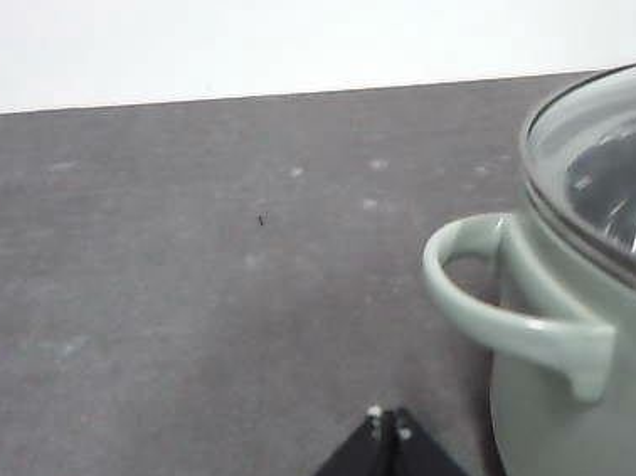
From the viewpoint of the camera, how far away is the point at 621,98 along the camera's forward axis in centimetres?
30.6

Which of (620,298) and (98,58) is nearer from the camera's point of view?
(620,298)

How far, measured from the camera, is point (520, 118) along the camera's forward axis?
67.2cm

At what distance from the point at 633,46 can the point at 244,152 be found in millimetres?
427

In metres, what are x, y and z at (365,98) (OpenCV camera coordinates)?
(0.047, -0.135, 0.745)

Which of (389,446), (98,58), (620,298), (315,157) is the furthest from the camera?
(98,58)

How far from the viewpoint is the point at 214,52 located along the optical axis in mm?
750

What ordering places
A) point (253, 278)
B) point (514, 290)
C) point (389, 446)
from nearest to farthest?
point (389, 446)
point (514, 290)
point (253, 278)

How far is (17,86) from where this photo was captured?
751mm

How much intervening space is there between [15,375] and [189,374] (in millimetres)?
87

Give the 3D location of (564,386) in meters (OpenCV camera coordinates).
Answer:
(0.071, 0.043, 0.215)

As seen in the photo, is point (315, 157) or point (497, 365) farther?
point (315, 157)

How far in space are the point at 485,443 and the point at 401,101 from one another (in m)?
0.462

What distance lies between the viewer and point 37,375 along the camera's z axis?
15.46 inches

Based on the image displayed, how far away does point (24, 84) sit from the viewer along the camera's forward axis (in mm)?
750

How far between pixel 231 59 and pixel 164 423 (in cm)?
47.5

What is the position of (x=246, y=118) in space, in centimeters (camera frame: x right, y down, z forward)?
(-6.4, -10.8, 71.0)

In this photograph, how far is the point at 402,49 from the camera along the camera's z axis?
76.2cm

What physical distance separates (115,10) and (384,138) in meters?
0.278

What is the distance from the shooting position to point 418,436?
0.114 metres

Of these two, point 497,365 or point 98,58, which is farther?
point 98,58

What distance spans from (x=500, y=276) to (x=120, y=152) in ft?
1.541

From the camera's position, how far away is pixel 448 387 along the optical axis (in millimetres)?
358
